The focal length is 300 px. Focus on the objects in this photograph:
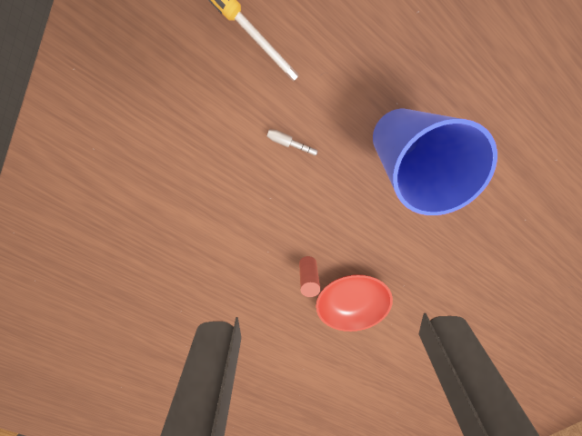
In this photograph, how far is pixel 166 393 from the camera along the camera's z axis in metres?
0.53

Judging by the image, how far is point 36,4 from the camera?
3.199 ft

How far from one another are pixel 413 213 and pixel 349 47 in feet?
0.63

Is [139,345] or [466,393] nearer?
[466,393]

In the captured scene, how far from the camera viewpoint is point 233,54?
0.900 feet

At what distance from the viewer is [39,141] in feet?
1.02

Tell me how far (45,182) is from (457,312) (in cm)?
54.8

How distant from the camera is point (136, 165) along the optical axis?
32.4 cm

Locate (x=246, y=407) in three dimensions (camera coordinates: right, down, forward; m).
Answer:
(-0.080, 0.342, 0.548)

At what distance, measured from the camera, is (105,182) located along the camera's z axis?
333 mm

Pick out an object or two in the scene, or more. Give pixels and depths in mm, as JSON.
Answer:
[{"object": "cylinder", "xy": [309, 276], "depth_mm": 350}, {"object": "bowl", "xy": [354, 302], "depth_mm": 420}, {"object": "plug", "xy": [288, 141], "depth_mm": 302}, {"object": "screwdriver", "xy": [235, 14], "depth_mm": 248}, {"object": "cup", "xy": [435, 159], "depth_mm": 281}]

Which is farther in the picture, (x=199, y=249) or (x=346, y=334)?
(x=346, y=334)

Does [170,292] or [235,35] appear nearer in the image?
[235,35]

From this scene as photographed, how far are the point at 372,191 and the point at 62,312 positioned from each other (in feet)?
1.49

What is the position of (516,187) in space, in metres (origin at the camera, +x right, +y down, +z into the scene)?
(0.254, -0.034, 0.342)

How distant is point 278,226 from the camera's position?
36.3 centimetres

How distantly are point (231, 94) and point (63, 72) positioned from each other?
15.4 cm

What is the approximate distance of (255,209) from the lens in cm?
35.1
